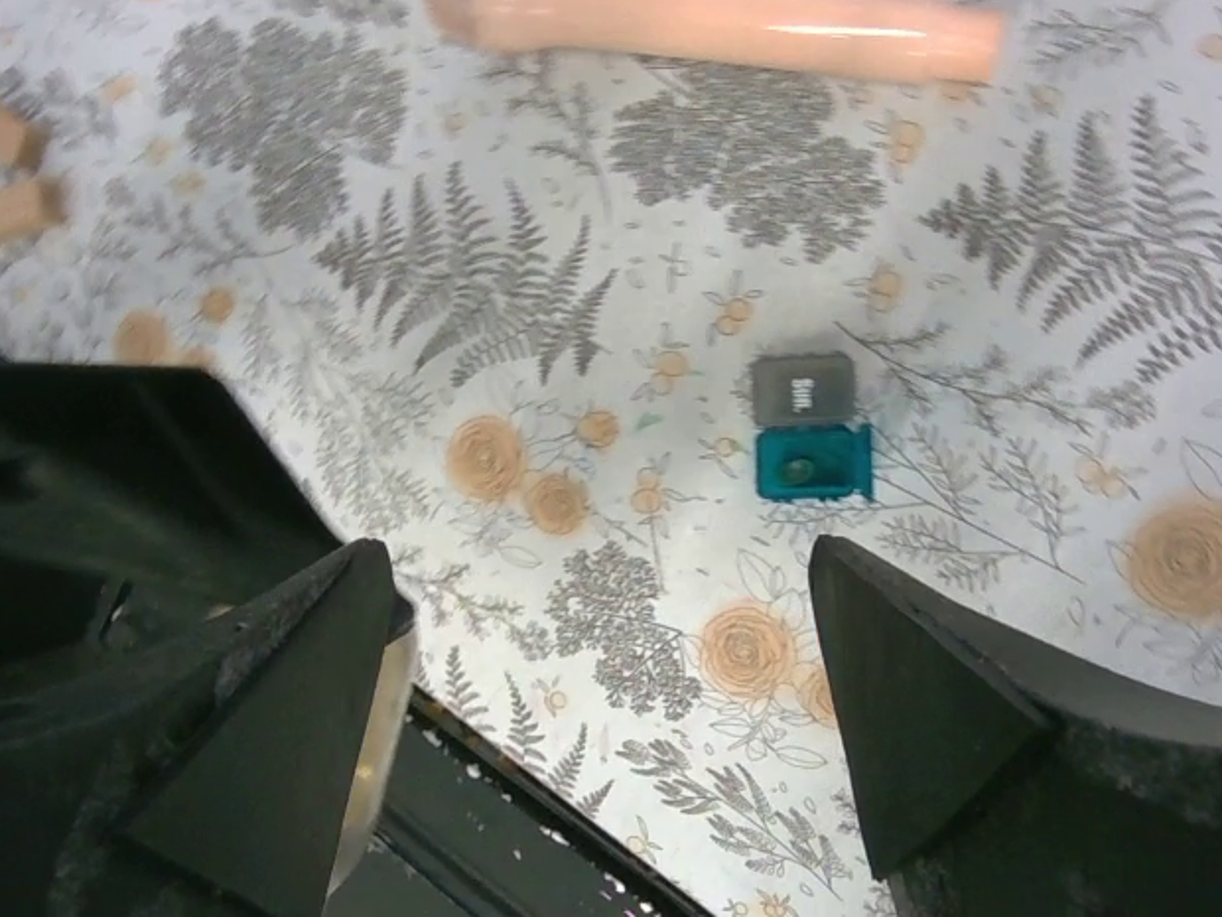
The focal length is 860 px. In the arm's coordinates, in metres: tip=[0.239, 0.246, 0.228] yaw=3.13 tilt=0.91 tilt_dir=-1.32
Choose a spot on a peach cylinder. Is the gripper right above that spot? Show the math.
Peach cylinder: pixel (777, 24)
Where the gripper would land: (763, 496)
Error right in the picture ≈ 0.007 m
Error up in the picture ≈ 0.182 m
Picture right, in the arm's axes = (cos(yaw), sin(yaw)) = (cos(3.13), sin(3.13)) = (-1.000, 0.012)
Picture up, in the arm's axes = (-sin(yaw), cos(yaw)) = (-0.012, -1.000)
Move = error right × picture right + error up × picture up = 0.007 × (-1.000, 0.012) + 0.182 × (-0.012, -1.000) = (-0.009, -0.182) m
Target = tip + move = (0.239, 0.246) + (-0.009, -0.182) = (0.230, 0.064) m
Length of the move = √((-0.009)² + (-0.182)²) = 0.182 m
Lined up (within 0.02 m)? 0.182 ≥ 0.02, so no
